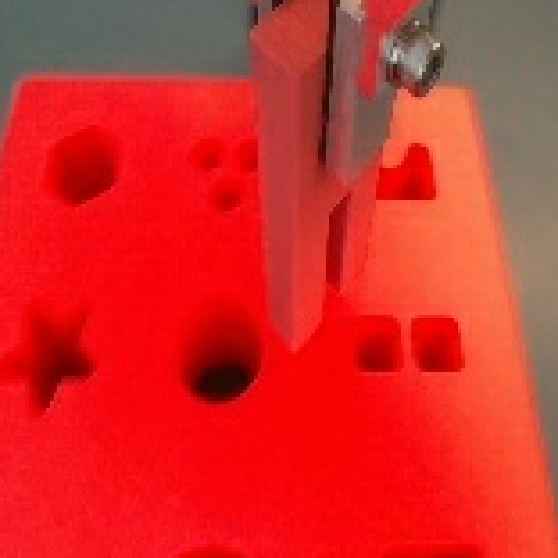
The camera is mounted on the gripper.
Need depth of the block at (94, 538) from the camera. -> 193 millimetres.
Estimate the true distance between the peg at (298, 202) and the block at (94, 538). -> 118 millimetres.
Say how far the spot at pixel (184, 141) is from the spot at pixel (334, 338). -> 102 millimetres.
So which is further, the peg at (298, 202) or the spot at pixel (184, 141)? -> The spot at pixel (184, 141).
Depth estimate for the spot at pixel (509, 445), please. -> 210 millimetres.
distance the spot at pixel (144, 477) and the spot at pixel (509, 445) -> 134 millimetres.
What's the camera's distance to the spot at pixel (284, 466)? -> 205 millimetres.
